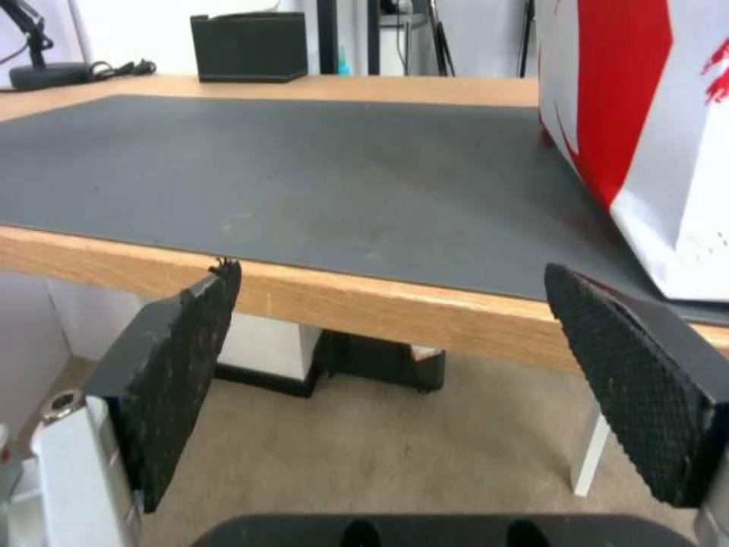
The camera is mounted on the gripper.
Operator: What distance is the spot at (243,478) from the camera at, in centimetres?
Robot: 103.6 cm
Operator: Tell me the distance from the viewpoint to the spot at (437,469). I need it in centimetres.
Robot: 102.5 cm
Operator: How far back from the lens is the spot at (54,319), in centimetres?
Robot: 132.8 cm
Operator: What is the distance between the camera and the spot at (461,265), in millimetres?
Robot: 247 mm
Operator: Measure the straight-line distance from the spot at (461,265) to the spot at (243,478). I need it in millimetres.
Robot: 989 mm
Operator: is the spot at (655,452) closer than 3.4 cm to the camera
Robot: no
